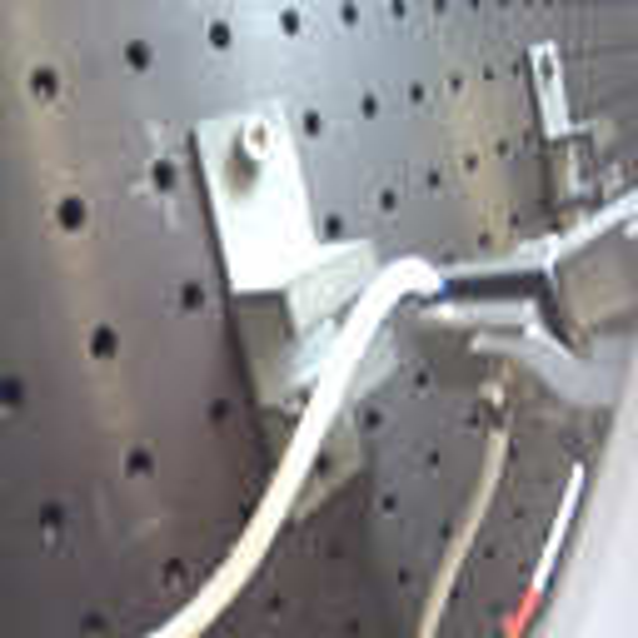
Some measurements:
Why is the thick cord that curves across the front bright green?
It isn't green; it's whitish.
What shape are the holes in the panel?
The holes are round.
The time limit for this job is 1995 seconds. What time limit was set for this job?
1995 seconds
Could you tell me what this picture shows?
It shows a dark panel dotted with holes, with metal brackets attached to it and cables running in front.
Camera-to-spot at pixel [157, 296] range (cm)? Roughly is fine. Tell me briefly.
Somewhere near 13 cm.
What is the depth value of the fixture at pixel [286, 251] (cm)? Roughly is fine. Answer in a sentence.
It's 14 cm away.
